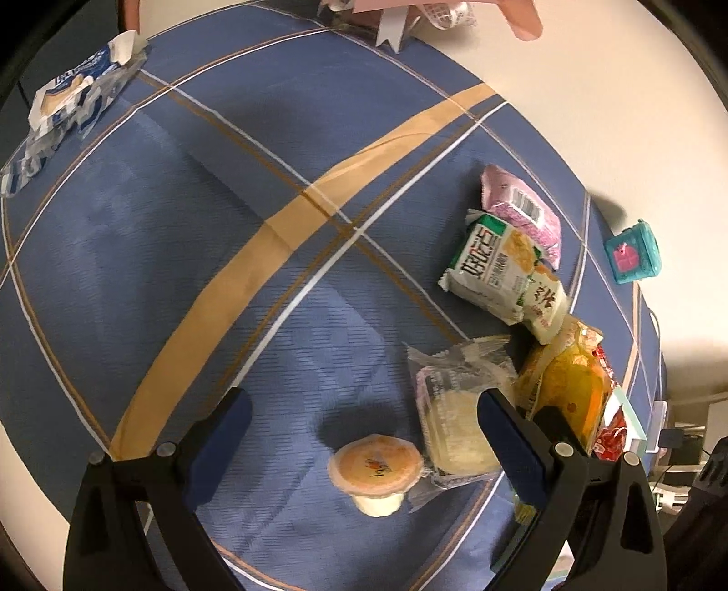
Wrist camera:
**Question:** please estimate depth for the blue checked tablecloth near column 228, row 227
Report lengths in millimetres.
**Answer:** 146 mm from the camera.

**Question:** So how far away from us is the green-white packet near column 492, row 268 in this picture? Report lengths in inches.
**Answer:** 6.4 in from the camera.

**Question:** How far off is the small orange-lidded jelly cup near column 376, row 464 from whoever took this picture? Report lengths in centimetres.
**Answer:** 12.6 cm, roughly.

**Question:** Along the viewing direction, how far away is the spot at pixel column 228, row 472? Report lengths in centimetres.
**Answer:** Around 12.2 cm.

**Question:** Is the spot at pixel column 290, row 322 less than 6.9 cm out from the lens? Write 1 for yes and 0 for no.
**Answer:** 0

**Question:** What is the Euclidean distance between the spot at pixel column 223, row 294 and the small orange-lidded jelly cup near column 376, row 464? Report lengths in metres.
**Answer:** My estimate is 0.120 m.

